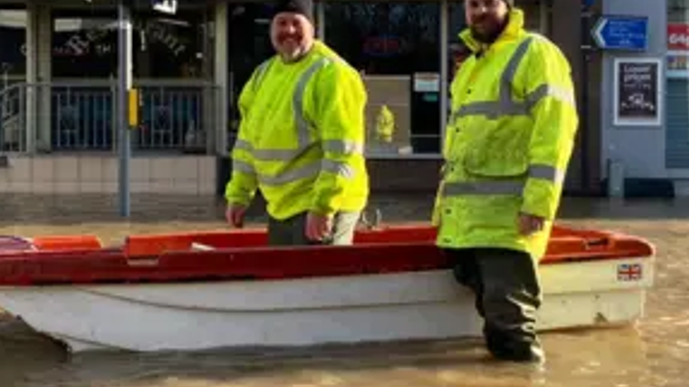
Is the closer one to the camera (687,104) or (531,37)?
(531,37)

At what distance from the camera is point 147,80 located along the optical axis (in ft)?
56.5

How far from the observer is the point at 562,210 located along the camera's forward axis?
14256mm

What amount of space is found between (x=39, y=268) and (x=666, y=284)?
4731 mm

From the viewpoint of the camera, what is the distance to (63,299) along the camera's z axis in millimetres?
5863

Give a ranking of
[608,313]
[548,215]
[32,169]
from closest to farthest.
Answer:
[548,215], [608,313], [32,169]

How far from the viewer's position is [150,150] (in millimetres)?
16957

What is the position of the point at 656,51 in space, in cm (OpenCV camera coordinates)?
(409, -186, 1648)

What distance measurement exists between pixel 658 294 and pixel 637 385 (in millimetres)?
2715

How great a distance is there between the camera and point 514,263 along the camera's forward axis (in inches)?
230

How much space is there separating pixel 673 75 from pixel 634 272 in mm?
10723

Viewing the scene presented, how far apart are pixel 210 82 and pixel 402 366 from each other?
11531 mm

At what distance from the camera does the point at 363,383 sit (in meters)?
5.64

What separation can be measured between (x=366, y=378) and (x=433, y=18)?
11774 millimetres

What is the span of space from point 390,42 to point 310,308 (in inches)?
444

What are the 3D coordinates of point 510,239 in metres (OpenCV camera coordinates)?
(0.76, 0.21, 5.75)

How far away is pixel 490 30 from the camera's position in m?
5.90

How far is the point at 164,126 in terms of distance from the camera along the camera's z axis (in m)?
17.0

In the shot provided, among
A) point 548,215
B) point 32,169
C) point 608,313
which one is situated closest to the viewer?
point 548,215

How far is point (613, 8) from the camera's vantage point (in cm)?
1638

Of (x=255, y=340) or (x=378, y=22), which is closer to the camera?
(x=255, y=340)

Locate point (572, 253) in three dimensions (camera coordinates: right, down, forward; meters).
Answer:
(1.18, 0.31, 6.51)

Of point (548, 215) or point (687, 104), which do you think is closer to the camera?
point (548, 215)
